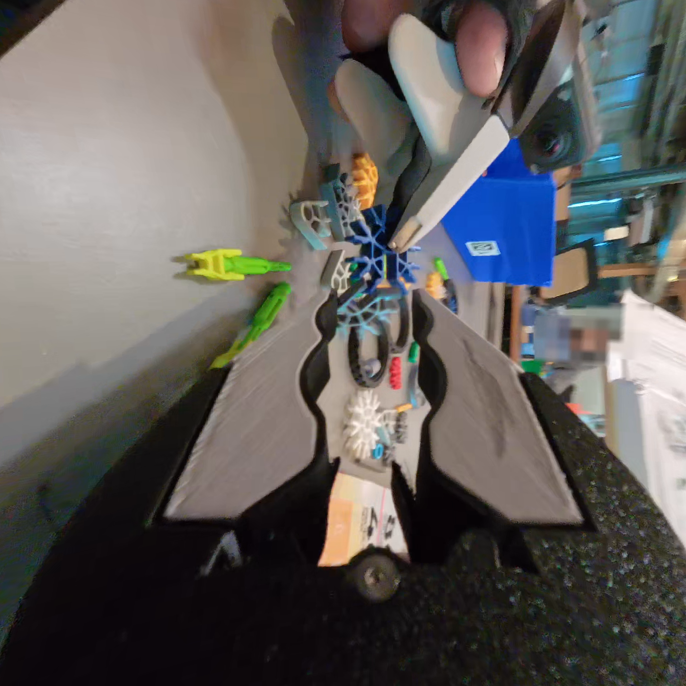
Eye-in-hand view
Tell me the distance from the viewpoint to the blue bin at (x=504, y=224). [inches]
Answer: Roughly 13.4 inches
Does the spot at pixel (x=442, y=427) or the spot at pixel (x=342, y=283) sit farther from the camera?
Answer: The spot at pixel (x=342, y=283)
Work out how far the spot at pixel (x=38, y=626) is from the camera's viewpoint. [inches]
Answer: Roughly 2.2 inches
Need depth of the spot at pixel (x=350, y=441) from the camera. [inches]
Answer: Roughly 8.0 inches
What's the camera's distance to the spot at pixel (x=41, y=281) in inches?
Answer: Roughly 3.5 inches
